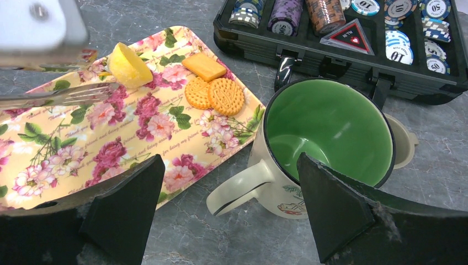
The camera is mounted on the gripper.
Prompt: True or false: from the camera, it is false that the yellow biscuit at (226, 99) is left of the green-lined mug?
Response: False

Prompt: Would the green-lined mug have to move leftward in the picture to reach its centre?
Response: Yes

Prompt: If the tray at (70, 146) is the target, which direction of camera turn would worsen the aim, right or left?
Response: Right

